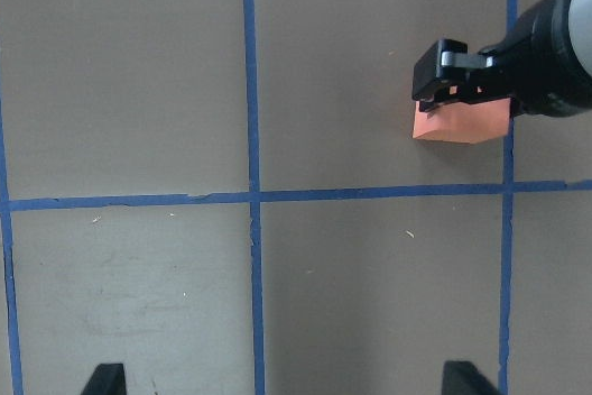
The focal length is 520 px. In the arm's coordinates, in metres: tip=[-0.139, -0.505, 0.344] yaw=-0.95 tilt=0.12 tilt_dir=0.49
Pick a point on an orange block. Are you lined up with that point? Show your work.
Orange block: pixel (461, 121)
Spot straight below the gripper: (260, 255)
Gap right in the image ≈ 0.165 m
Gap up in the image ≈ 0.114 m
Image right, in the arm's axes = (cos(yaw), sin(yaw)) = (cos(-0.95), sin(-0.95)) = (0.582, -0.813)
Image up, in the arm's axes = (-sin(yaw), cos(yaw)) = (0.813, 0.582)
Move = gap right · image right + gap up · image up = 0.165 · (0.582, -0.813) + 0.114 · (0.813, 0.582) = (0.189, -0.068) m
New position = tip + move = (-0.139, -0.505) + (0.189, -0.068) = (0.050, -0.573) m
Distance to move = √(0.189² + (-0.068)²) = 0.201 m
Lined up (within 0.02 m)? 0.201 ≥ 0.02, so no
